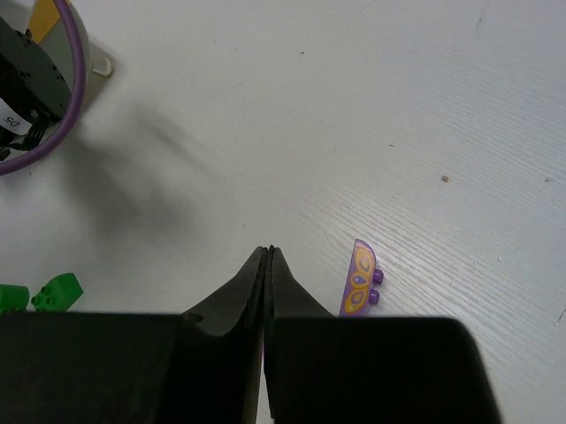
[request] Work out how far the point at x=264, y=81 is from the camera's viewpoint. [cm] Roughly is fine. Return JSON.
[reply] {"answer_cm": 39}
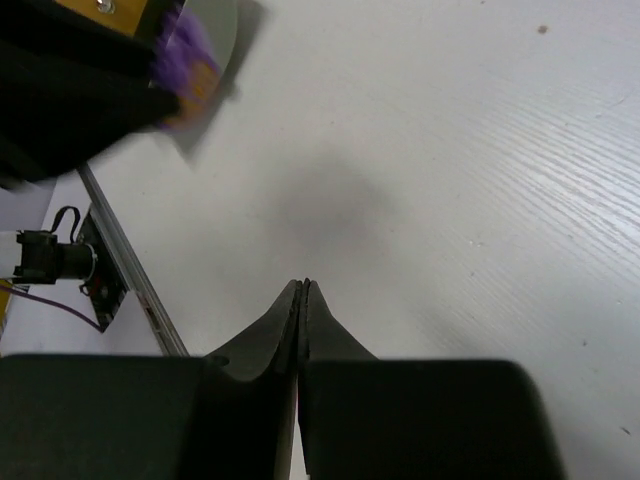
[request] Work out how far the point at x=565, y=431 is from the camera's viewpoint. [cm] Roughly is fine. Return JSON.
[reply] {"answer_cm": 25}
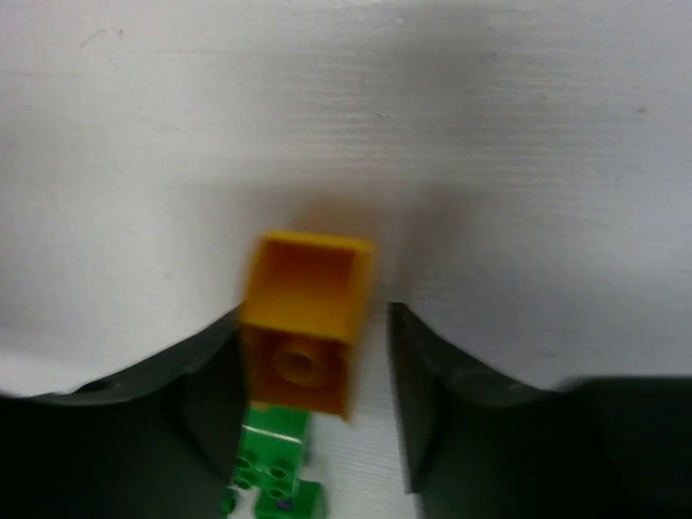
[request] Work out how far the point at x=213, y=22 is from the camera's viewpoint. [cm] Roughly is fine. Return JSON.
[reply] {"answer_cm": 12}
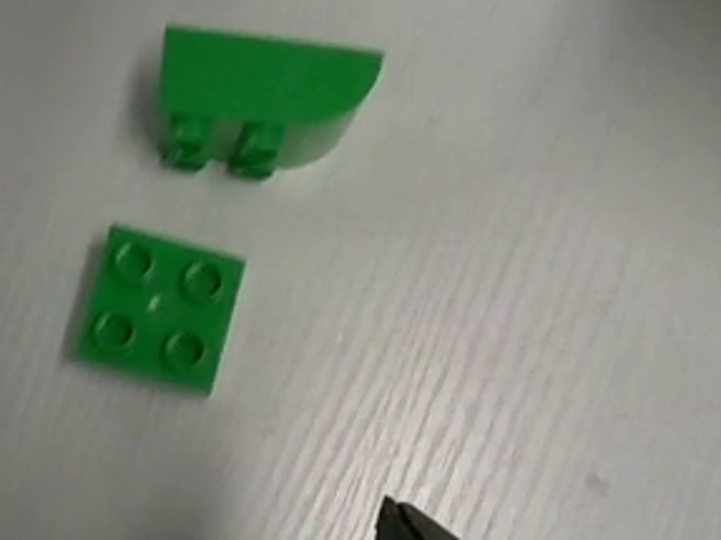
[request] Work out how far the point at x=646, y=317 is from the camera's viewpoint. [cm] Roughly is fine. Return JSON.
[reply] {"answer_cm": 26}
